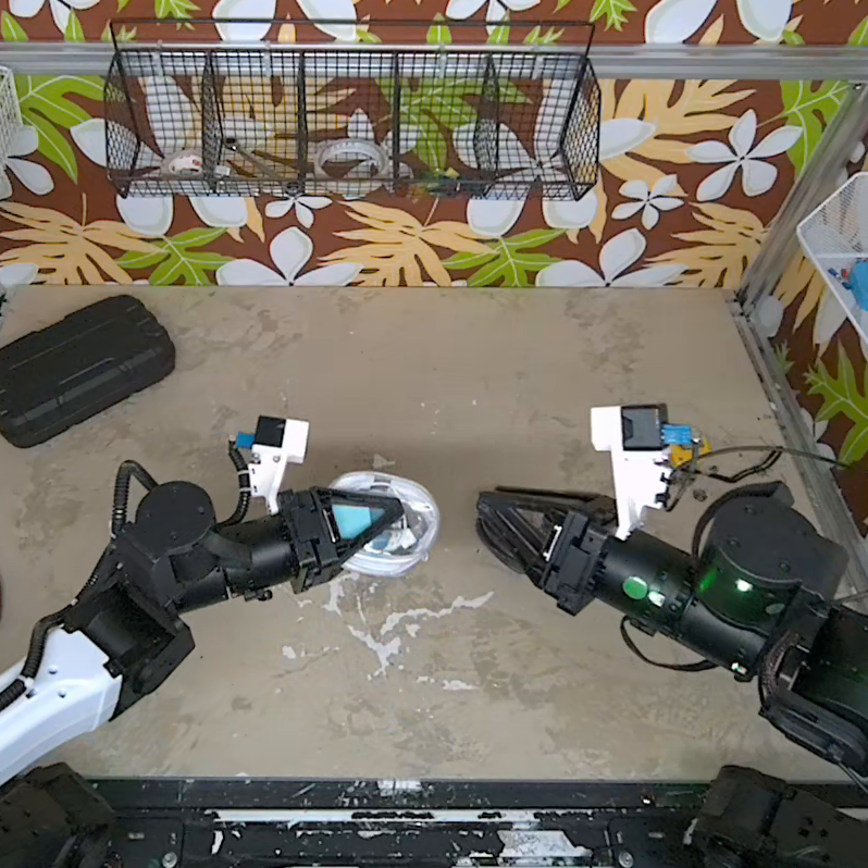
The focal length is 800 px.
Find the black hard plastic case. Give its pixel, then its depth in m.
(28, 387), 1.043 m
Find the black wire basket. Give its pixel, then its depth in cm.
(471, 111), 99.2 cm
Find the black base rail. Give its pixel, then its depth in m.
(643, 840), 0.768 m
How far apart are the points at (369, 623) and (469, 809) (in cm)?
21.0
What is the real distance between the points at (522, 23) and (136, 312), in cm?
62.9
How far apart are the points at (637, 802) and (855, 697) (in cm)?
43.6
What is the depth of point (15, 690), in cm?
51.9
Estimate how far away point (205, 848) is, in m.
0.771
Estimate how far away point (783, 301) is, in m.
1.216
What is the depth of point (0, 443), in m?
1.035
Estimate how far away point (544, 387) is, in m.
1.130
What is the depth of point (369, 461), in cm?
104.6
